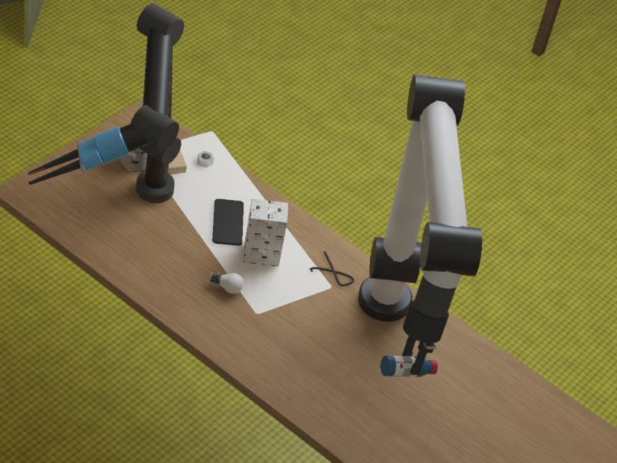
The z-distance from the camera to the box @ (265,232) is 3.66 m.
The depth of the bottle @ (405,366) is 3.18 m.
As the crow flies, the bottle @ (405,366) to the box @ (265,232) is 0.64 m.
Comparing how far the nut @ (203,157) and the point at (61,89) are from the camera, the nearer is the nut @ (203,157).
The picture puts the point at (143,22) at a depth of 3.43 m.
